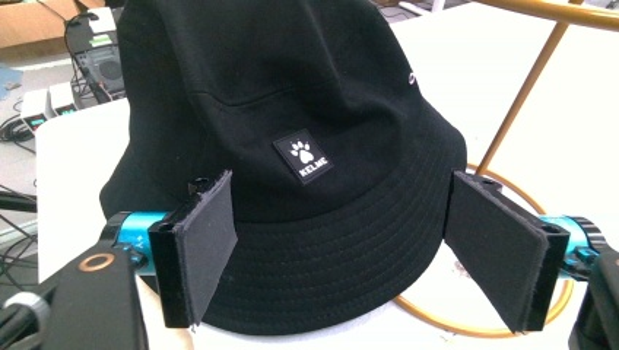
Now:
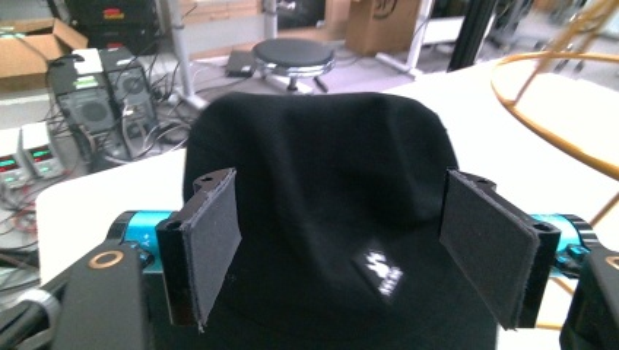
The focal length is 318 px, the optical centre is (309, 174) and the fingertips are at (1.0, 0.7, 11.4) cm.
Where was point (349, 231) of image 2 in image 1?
[279, 123]
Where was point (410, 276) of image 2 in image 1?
[342, 168]
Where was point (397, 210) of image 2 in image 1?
[325, 101]
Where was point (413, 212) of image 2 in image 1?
[343, 104]
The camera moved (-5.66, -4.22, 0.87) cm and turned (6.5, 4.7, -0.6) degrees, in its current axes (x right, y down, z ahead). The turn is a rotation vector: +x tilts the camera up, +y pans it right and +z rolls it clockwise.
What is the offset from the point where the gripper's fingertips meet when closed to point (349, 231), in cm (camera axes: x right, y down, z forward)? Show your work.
Match in image 1: (279, 123)
Lens distortion: small
Corrected for the turn = (279, 123) rotated by (-6.5, -4.7, 0.6) degrees = (253, 159)
Shift in x = 253 - 349 = -96 px
Pixels from centre = 253 - 309 = -56 px
Depth = (focal length × move right - pixels from centre × move ahead) / shift = (318 × (-5.66) - (-56) × 0.87) / (-96) = (-1799.88 - (-48.72)) / (-96) = -1751.16 / (-96) = 18.2 cm
Right of the camera = (x - centre x) × depth / focal length = (349 - 309) × 18.2 / 318 = 2.3 cm
Down from the camera = (y - centre y) × depth / focal length = (231 - 174) × 18.2 / 318 = 3.3 cm
Offset = (right, down, depth) - fingertips = (2.3, 3.3, 18.2) - (1.0, 0.7, 11.4) = (1.3, 2.6, 6.8) cm
Is that point where the fingertips would close? no
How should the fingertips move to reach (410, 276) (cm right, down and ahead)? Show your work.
Match in image 1: (342, 168)
Lens distortion: small
Corrected for the turn = (342, 168) rotated by (-6.5, -4.7, 0.6) degrees = (316, 204)
Shift in x = 316 - 410 = -94 px
Pixels from centre = 316 - 309 = 7 px
Depth = (focal length × move right - pixels from centre × move ahead) / shift = (318 × (-5.66) - 7 × 0.87) / (-94) = (-1799.88 - 6.09) / (-94) = -1805.97 / (-94) = 19.2 cm
Right of the camera = (x - centre x) × depth / focal length = (410 - 309) × 19.2 / 318 = 6.1 cm
Down from the camera = (y - centre y) × depth / focal length = (276 - 174) × 19.2 / 318 = 6.2 cm
Offset = (right, down, depth) - fingertips = (6.1, 6.2, 19.2) - (1.0, 0.7, 11.4) = (5.1, 5.5, 7.8) cm
Is that point where the fingertips would close? no
